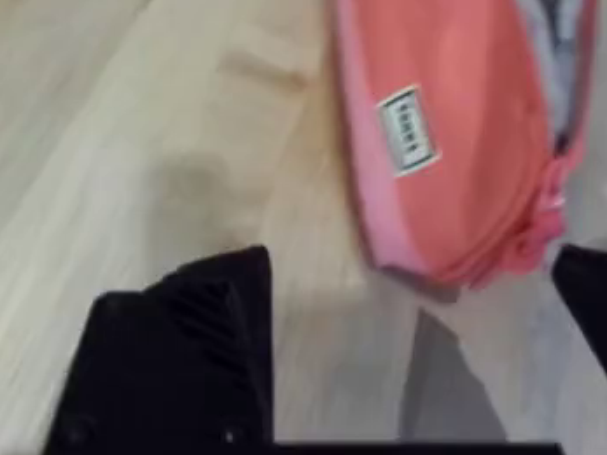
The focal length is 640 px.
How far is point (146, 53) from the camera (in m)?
0.30
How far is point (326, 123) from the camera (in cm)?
31.7
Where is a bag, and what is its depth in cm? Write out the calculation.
Pixel: (450, 125)
Edge pixels: (343, 97), (586, 97)
Size in pixels = 586 - 343 = 243 px
Physical size ≈ 10.6 cm
Depth = focal length * physical size / size in pixels = 640 * 10.6 / 243 = 27.9 cm
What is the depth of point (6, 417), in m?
0.22
